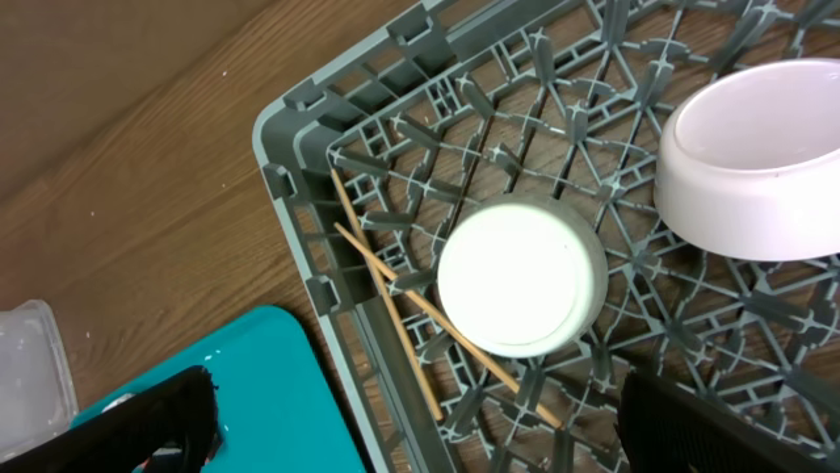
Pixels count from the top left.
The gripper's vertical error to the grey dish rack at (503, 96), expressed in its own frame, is 2.8 cm up.
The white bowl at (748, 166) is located 21.0 cm from the end effector's fingertips.
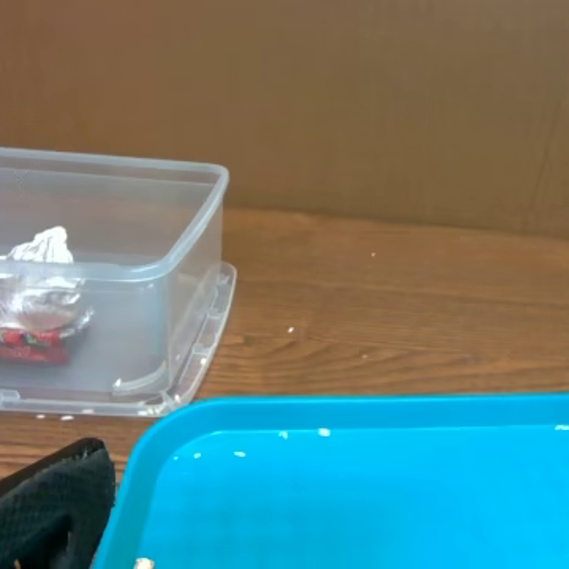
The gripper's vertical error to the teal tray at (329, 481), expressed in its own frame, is 15.2 cm down.
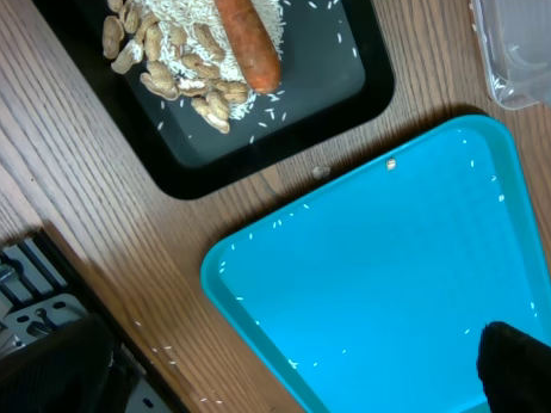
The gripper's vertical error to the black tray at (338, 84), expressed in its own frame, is 2.0 cm up.
